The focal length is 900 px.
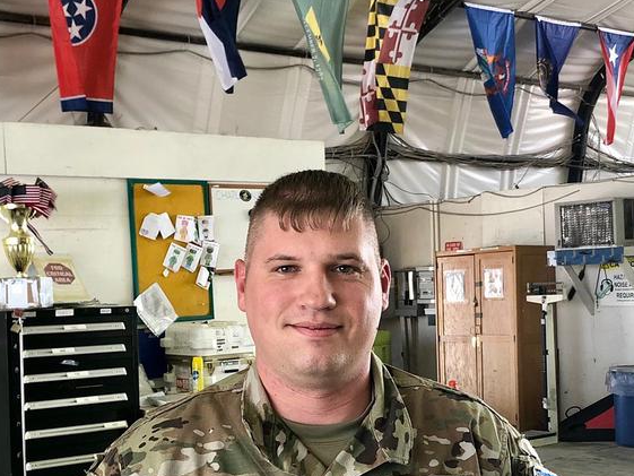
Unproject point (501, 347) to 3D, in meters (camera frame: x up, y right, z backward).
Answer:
(-1.06, 1.77, -8.75)

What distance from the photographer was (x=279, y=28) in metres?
8.91

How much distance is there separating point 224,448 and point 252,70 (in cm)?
776

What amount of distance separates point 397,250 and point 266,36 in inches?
120

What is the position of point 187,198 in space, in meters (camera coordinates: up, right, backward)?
(0.25, -0.82, -5.71)

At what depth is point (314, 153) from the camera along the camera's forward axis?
6.29m

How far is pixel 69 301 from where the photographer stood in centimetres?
520

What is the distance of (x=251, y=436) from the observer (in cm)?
154

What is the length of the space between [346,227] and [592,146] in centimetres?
1109

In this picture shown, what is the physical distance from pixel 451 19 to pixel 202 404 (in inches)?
340

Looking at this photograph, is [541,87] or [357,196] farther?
[541,87]

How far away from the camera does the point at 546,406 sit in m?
8.53

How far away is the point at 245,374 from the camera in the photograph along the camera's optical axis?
167 cm

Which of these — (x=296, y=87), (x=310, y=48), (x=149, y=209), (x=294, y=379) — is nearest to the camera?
(x=294, y=379)

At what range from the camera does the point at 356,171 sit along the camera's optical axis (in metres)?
10.3

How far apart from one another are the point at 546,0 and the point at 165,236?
5.74 metres

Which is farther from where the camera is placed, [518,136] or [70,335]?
[518,136]

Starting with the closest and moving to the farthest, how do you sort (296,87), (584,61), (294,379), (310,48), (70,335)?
(294,379)
(70,335)
(310,48)
(296,87)
(584,61)

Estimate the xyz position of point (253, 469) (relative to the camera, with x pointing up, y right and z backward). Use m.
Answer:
(-0.39, -0.11, -1.53)

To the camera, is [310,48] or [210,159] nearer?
[210,159]

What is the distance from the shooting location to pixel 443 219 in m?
10.1

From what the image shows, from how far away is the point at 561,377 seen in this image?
8.97 metres

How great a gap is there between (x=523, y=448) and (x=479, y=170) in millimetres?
9690
